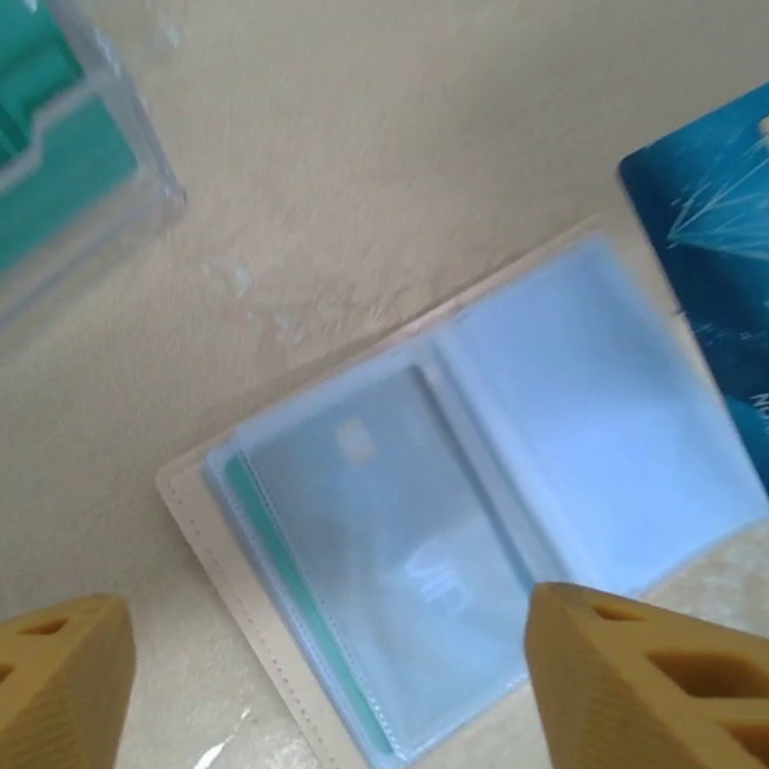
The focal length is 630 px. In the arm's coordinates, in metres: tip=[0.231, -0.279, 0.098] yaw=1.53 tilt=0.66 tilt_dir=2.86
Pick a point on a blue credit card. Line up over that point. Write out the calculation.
Blue credit card: at (737, 195)
Spot straight below the gripper: (269, 564)
Offset right in the picture ≈ 0.074 m
Offset up in the picture ≈ 0.072 m
Picture right, in the arm's axes = (cos(yaw), sin(yaw)) = (cos(1.53), sin(1.53)) = (0.041, 0.999)
Picture up, in the arm's axes = (-sin(yaw), cos(yaw)) = (-0.999, 0.041)
Move = offset right · picture right + offset up · picture up = 0.074 · (0.041, 0.999) + 0.072 · (-0.999, 0.041) = (-0.069, 0.077) m
Goal = tip + move = (0.231, -0.279) + (-0.069, 0.077) = (0.162, -0.202) m
Distance to move = √((-0.069)² + 0.077²) = 0.103 m
Lined up before the move (within 0.02 m)? 0.103 ≥ 0.02, so no
